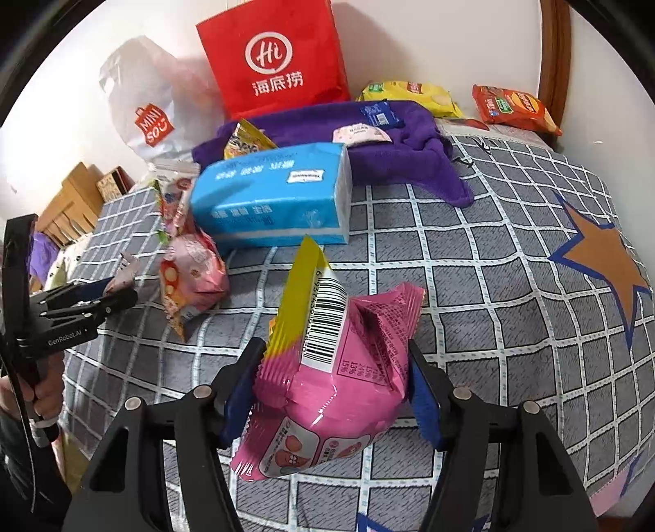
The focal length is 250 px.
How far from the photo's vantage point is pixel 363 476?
112mm

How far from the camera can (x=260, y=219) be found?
0.190 m

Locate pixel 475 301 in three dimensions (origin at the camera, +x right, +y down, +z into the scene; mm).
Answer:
(102, 17, 160)

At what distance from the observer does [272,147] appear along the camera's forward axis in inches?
12.29

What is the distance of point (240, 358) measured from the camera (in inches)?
3.76

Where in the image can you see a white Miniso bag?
(152, 107)

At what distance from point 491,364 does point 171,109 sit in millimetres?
589

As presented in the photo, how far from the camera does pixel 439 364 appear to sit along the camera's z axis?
13.6 cm

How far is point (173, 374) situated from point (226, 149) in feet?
0.907

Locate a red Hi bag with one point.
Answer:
(274, 57)

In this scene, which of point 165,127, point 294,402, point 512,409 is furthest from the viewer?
point 165,127

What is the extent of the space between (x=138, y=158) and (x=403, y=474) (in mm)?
966

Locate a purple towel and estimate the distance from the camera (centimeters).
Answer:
(393, 152), 21.8 centimeters

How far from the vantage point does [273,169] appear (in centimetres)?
19.0

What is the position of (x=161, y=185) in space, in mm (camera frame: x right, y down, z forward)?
(-135, -73, 155)

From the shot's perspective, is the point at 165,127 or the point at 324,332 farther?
the point at 165,127

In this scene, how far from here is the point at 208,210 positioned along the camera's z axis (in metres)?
0.186

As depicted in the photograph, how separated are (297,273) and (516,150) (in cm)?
36.6

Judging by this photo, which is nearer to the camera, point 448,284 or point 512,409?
point 512,409

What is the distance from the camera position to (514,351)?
0.128 m
